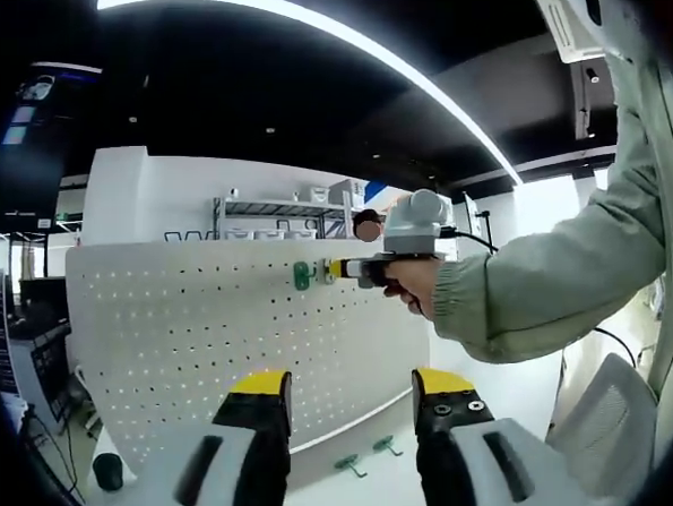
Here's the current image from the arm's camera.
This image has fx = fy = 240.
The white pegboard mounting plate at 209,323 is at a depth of 27.6 centimetres.
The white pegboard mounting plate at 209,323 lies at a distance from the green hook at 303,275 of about 15.9 centimetres.
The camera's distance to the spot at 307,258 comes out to 37.4 centimetres.
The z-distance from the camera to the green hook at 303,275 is 36.5 centimetres.
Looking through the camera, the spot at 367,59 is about 173.2 centimetres away.
